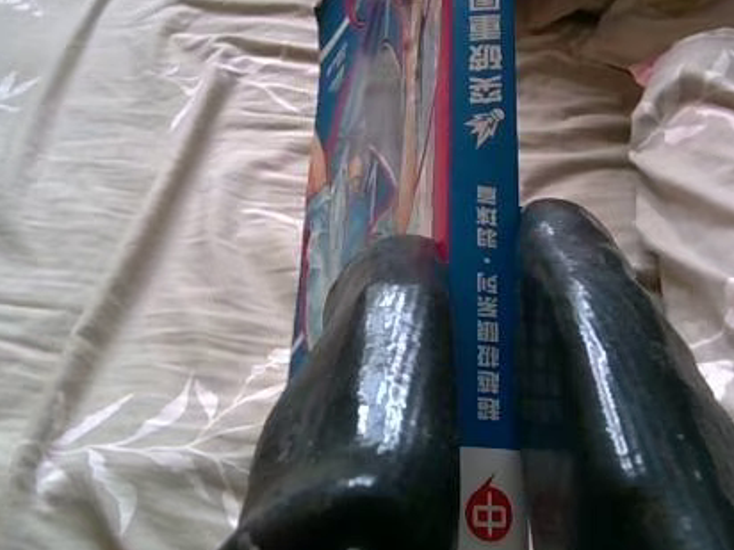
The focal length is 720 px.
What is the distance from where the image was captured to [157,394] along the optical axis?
1.499 feet

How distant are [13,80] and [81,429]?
1.311 ft

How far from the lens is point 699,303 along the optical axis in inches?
17.28

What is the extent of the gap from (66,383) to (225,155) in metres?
0.23

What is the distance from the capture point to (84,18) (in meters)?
0.75

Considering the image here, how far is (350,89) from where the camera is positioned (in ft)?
0.74

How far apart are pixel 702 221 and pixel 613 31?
1.063ft

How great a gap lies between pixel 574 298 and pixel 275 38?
0.71m

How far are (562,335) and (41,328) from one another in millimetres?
489

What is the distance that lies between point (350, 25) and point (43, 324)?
13.72 inches

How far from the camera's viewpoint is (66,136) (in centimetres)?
63.0

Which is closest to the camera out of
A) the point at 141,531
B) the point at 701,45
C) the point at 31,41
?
the point at 141,531

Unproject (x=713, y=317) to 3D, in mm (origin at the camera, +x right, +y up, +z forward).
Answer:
(212, -27, 422)

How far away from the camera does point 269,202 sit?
0.58m

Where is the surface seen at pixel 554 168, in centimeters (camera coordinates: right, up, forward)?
(16.3, 9.3, 60.4)

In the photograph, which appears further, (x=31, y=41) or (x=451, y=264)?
(x=31, y=41)

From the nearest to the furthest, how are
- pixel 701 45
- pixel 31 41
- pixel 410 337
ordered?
1. pixel 410 337
2. pixel 701 45
3. pixel 31 41

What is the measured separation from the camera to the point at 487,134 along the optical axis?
92 mm

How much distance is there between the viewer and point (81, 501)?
41.1 centimetres

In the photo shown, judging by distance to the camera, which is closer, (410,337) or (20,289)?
(410,337)

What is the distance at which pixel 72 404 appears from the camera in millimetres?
455

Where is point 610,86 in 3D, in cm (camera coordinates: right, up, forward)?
(24.0, 18.7, 67.4)

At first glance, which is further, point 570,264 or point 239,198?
point 239,198
